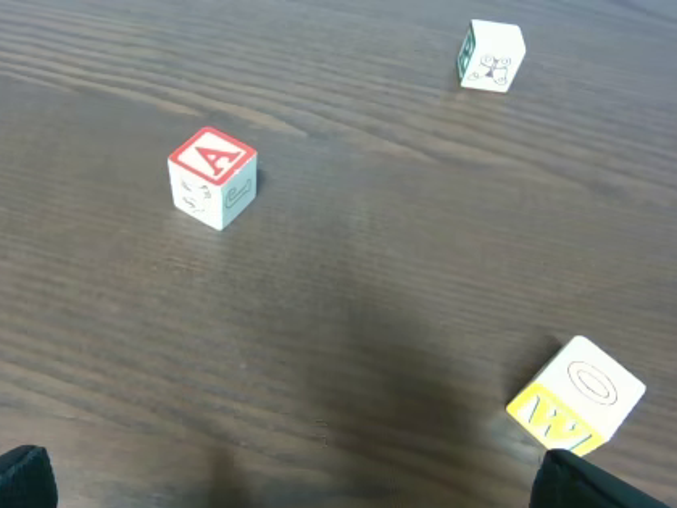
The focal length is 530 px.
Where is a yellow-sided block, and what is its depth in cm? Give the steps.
Pixel: (577, 397)
Opposite edges: (539, 442), (615, 359)
Apparent span = √((615 − 539)² + (442 − 359)²) = 113 px
Actual span ≈ 4.2 cm
Depth = focal length × actual span / apparent span = 530 × 4.2 / 113 = 19.7 cm
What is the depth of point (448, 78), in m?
0.335
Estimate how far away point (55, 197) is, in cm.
25.3
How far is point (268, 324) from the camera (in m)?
0.224
